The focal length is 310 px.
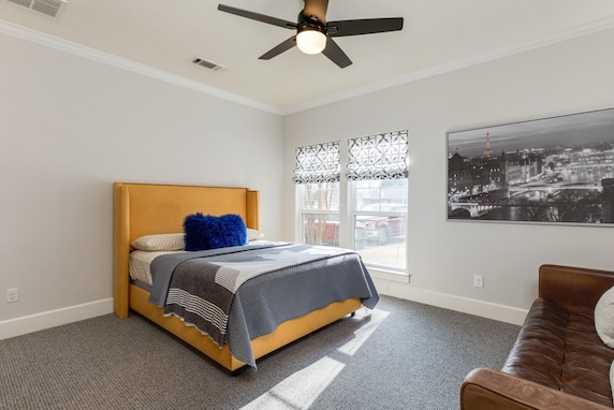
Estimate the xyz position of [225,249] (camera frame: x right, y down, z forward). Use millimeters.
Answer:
(-807, 445, 3150)

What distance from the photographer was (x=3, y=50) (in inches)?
107

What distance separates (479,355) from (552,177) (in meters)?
1.64

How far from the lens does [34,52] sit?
285 centimetres

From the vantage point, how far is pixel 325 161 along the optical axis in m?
4.42

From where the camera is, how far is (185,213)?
376cm

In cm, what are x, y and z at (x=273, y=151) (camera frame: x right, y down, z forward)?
(-52, -84, 491)

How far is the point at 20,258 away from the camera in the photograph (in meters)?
2.81

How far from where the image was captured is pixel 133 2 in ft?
7.81

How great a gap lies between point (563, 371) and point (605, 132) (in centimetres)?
206

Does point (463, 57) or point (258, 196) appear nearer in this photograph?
point (463, 57)

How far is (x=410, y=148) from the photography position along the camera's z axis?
355 cm

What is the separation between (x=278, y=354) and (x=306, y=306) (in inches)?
16.2

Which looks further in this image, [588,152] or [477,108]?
[477,108]

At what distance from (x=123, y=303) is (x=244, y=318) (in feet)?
5.90

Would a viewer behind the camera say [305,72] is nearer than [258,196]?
Yes

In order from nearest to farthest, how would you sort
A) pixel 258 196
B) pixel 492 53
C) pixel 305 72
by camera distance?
pixel 492 53 → pixel 305 72 → pixel 258 196

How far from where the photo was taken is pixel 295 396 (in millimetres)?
1901

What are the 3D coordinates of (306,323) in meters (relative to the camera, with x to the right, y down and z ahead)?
(0.00, 0.97, 2.54)

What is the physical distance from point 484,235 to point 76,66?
14.1 ft

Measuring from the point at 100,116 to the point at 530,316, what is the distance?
4.10 metres

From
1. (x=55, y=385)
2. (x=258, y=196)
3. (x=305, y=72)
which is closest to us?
(x=55, y=385)

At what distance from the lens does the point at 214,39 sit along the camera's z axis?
2.86m
